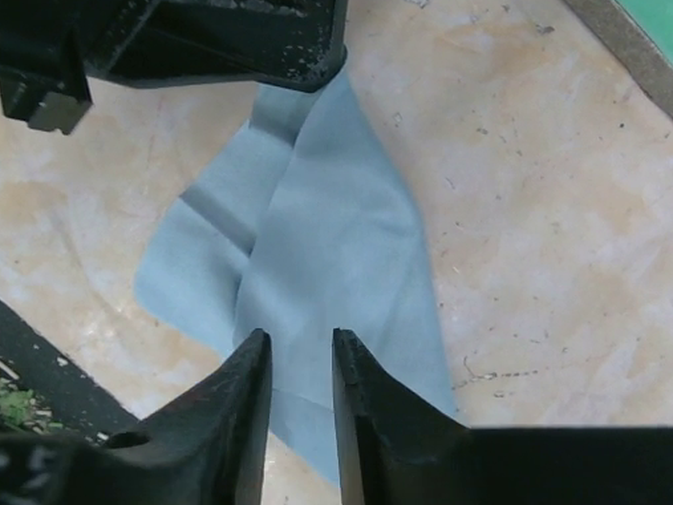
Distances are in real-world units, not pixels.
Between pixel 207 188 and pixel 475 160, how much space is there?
0.09 m

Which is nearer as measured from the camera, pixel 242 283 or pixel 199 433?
pixel 199 433

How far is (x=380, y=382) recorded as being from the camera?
4.06 inches

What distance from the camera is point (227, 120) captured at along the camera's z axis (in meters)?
0.17

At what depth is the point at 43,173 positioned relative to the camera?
0.16 m

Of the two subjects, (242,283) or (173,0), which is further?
(242,283)

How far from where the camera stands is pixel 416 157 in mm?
173

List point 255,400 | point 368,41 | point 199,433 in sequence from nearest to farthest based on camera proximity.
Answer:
point 199,433 → point 255,400 → point 368,41

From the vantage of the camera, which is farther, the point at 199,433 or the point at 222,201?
the point at 222,201

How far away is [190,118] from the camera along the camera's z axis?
0.538 feet

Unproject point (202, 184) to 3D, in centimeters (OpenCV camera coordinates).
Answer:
(-4.3, -2.2, 16.6)

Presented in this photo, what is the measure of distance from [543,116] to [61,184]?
158 millimetres

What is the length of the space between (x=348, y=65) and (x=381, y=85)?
0.48 inches

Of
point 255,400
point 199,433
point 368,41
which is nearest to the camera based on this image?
point 199,433

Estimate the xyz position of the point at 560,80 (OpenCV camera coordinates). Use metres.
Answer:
(0.074, -0.056, 0.175)

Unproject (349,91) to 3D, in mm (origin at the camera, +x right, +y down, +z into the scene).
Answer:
(4, -51, 165)

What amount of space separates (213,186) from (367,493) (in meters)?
0.11

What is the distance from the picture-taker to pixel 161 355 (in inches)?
6.75

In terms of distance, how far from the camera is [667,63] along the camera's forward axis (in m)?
0.16

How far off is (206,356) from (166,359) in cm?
1.3

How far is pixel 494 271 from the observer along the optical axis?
0.591 ft

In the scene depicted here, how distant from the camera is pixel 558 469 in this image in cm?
3.3

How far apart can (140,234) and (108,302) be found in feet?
0.08
